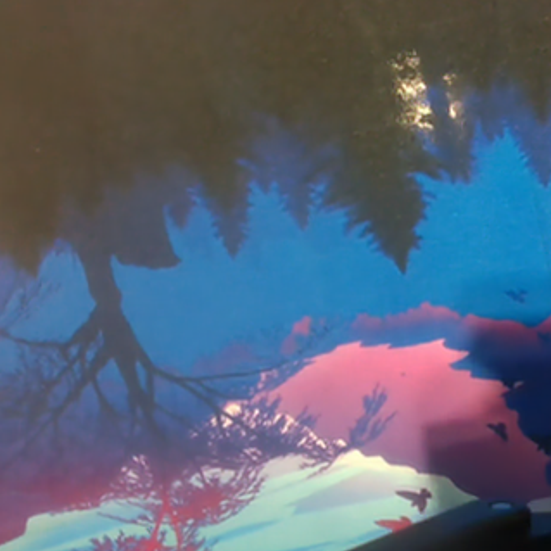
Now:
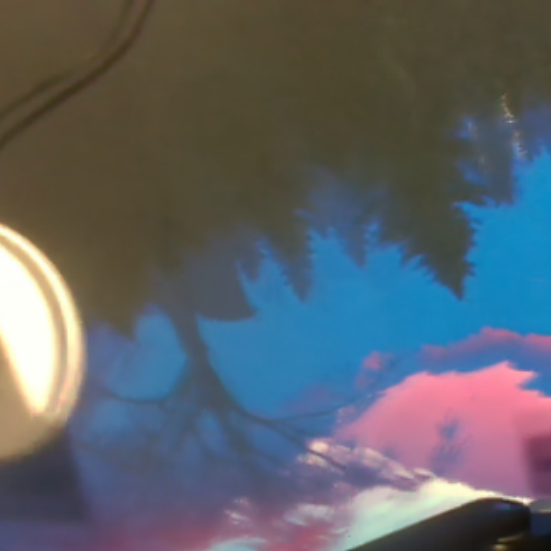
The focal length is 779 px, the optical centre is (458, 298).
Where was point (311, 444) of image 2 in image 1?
[225, 407]
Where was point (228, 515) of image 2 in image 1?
[124, 473]
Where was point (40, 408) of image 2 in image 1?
out of view
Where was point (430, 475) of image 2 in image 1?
[348, 447]
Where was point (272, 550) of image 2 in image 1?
[166, 512]
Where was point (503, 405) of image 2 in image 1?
[434, 382]
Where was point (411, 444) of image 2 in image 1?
[335, 415]
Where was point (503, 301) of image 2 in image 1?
[446, 278]
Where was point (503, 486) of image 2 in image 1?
[421, 463]
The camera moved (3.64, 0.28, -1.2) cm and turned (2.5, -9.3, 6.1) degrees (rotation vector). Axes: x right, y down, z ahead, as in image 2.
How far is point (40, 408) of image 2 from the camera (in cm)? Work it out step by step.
Same point in image 1: out of view, so can't triangulate
Depth by eye ≈ 44.6 cm
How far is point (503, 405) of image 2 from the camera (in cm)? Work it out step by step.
Same point in image 1: (434, 382)
Lens distortion: small
With the camera's turn undone = (434, 382) rotated by (-2.5, 9.3, -6.1) degrees = (572, 413)
Parallax in x = 572 - 503 = 69 px
Pixels from centre = 572 - 458 = 114 px
Depth = (focal length × move right - pixels from centre × move ahead) / parallax = (779 × 3.64 - 114 × (-1.2)) / 69 = (2835.56 - (-136.8)) / 69 = 2972.36 / 69 = 43.1 cm
